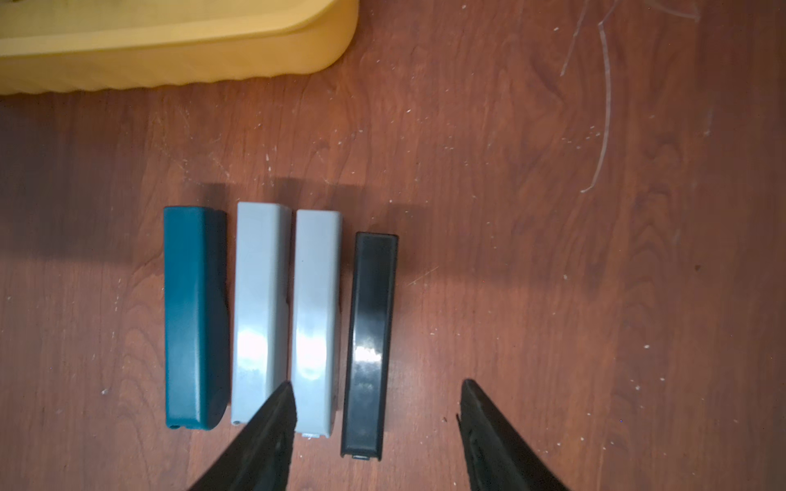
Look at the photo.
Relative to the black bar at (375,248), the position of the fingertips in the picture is lower.
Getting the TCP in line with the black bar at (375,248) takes 0.2 inches to the left and 0.5 inches up.
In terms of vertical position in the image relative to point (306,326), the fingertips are further down.
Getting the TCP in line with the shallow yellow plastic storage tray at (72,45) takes 6.1 inches to the left and 4.3 inches up.
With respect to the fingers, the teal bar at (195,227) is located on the left.
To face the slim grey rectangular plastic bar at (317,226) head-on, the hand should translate 1.6 inches to the left and 0.9 inches up.
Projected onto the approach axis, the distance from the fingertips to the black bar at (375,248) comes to 3.3 inches.
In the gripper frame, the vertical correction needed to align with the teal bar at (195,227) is 0.7 inches up.
